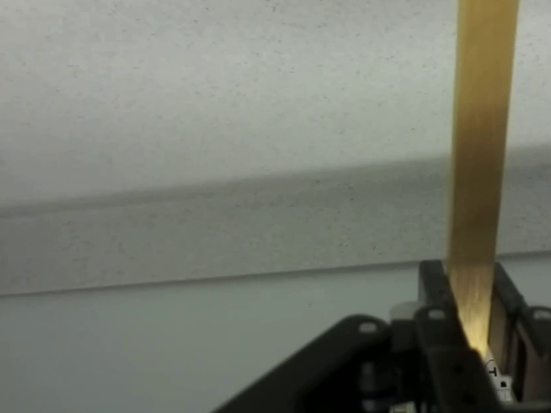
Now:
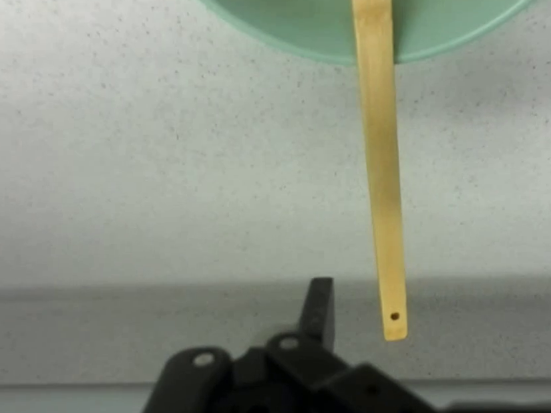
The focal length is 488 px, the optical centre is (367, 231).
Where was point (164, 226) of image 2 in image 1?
[257, 116]
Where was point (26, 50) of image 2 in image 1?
out of view
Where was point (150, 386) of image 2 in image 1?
[258, 276]
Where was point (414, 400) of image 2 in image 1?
on the gripper
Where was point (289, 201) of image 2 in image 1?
[396, 73]
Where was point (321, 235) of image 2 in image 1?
[427, 109]
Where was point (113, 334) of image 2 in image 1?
[213, 230]
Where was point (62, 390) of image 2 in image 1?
[177, 285]
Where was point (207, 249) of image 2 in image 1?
[302, 136]
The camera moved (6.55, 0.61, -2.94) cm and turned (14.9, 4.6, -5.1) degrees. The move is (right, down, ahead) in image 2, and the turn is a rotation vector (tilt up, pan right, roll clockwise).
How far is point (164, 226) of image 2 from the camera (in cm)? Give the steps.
Match in image 1: (257, 116)
Lens distortion: small
Corrected for the turn = (257, 116) rotated by (-14.9, -4.6, 5.1) degrees = (224, 233)
Disparity in x = 224 − 164 = 60 px
Pixels from centre = 224 − 367 = -143 px
Depth = (focal length × move right − pixels from centre × move ahead) ÷ disparity = (488 × 6.55 − (-143) × (-2.94)) ÷ 60 = (3196.4 − 420.42) ÷ 60 = 2775.98 ÷ 60 = 46.3 cm
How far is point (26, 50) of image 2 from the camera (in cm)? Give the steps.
Match in image 1: out of view, so can't triangulate
Estimated depth ≈ 31.1 cm
